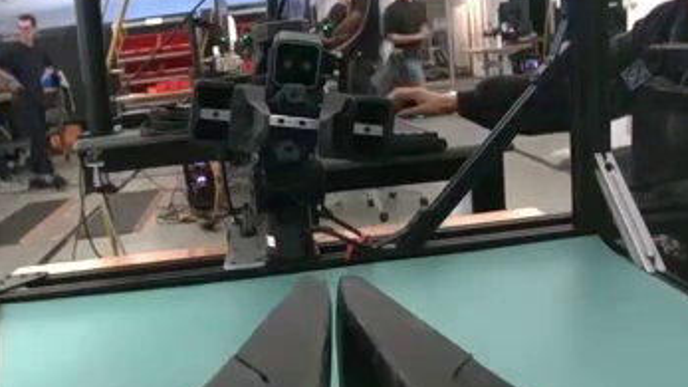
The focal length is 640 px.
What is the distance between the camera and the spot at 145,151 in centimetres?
The depth is 116.9 cm.

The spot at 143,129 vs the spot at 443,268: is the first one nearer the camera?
no

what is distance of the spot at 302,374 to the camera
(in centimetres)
Estimated at 7.0 cm.

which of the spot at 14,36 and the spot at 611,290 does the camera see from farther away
The spot at 14,36 lies farther out.

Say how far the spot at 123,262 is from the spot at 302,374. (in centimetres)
It's about 83.3 cm.

